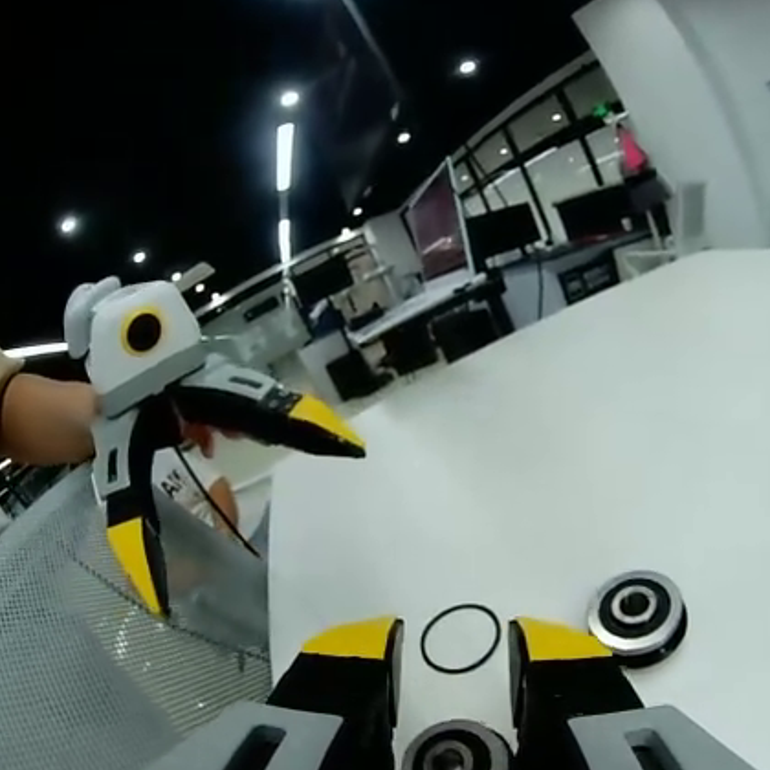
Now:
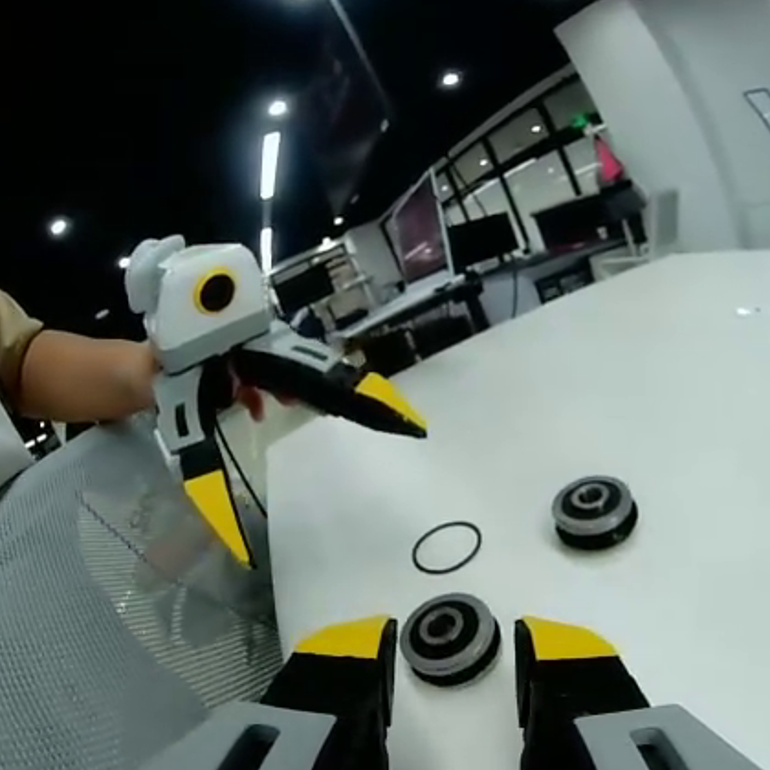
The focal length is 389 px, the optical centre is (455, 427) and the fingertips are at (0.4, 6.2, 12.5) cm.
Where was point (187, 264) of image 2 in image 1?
[114, 307]
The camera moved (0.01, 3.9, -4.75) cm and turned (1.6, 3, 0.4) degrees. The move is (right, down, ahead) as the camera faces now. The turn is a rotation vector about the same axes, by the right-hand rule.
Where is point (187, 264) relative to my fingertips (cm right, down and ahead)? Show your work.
Match in image 1: (114, 307)
Lens distortion: too large to triangulate
Depth ≈ 15.7 cm
Right of the camera ≈ -14.2 cm
Down from the camera ≈ -8.7 cm
From the fingertips = (right, down, depth) − fingertips = (-14.2, -8.7, 15.7) − (0.4, 6.2, 12.5) = (-14.6, -14.9, 3.2) cm
If I closed now, would that point be between the fingertips? no
